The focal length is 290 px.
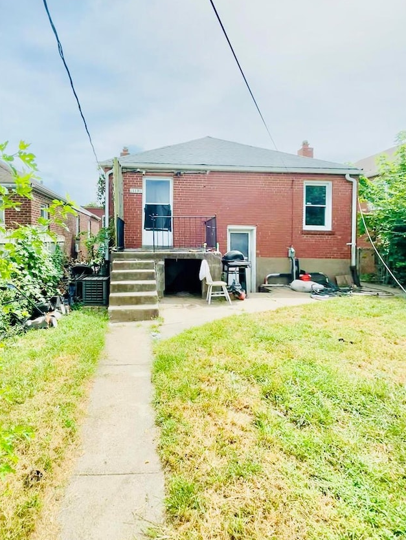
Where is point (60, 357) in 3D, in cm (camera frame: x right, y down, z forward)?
(-179, 110, 363)

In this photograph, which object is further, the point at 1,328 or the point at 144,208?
the point at 144,208

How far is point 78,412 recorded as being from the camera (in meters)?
2.47

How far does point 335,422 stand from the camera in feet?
7.36

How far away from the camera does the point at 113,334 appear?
15.8 ft

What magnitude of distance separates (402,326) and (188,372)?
3872mm

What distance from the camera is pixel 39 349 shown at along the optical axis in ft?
12.9

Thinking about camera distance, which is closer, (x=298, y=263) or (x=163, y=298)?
(x=163, y=298)

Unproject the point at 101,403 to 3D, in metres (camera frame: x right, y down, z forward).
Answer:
(-0.93, 1.23, 2.66)

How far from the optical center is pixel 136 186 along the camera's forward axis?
389 inches

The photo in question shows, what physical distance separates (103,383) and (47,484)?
134cm

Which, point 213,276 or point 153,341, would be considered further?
point 213,276

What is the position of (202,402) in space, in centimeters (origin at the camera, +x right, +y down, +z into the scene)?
(0, 116, 254)

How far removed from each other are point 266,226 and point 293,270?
1832 millimetres

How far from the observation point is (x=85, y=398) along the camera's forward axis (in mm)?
2726

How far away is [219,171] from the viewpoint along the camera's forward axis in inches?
398

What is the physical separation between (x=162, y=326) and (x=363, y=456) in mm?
3794

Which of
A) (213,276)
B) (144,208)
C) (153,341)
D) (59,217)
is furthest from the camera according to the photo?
(144,208)

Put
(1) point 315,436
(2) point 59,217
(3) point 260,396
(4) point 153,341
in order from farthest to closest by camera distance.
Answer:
(4) point 153,341 → (3) point 260,396 → (1) point 315,436 → (2) point 59,217

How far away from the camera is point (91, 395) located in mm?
2798

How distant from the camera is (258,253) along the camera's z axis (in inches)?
410

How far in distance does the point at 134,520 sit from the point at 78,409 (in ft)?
4.12

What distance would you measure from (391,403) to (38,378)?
3.40 meters
